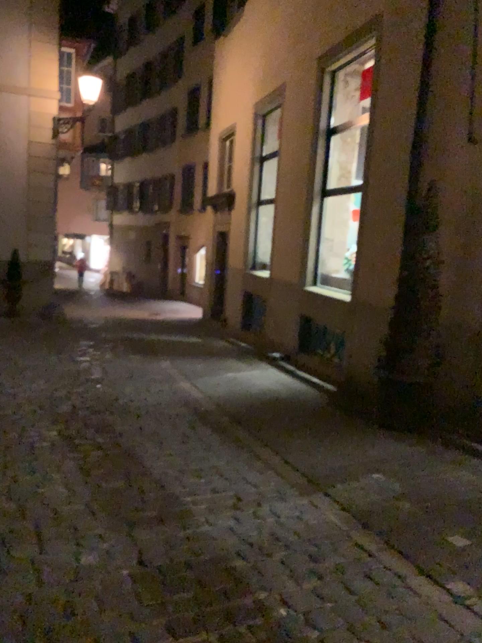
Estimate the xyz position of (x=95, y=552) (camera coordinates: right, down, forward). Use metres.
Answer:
(-0.67, 1.11, 2.50)

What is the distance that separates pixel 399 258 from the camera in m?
4.78

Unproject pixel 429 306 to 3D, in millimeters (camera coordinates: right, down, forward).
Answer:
(1664, -70, 4730)

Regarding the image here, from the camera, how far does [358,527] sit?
2.99m

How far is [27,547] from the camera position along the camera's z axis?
2.49m

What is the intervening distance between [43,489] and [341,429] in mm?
2604

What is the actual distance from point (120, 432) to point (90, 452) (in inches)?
21.0

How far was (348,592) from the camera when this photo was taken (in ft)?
7.81

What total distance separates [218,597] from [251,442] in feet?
6.98

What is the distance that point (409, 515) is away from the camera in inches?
124

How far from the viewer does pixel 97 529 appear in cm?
271

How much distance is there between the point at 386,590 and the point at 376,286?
3.04 m

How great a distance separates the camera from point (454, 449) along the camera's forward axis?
167 inches

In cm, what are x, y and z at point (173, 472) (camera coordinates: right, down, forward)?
(-44, 105, 358)

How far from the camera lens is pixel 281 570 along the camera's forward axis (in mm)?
2506

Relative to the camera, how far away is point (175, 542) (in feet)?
8.75

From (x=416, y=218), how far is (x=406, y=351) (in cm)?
117
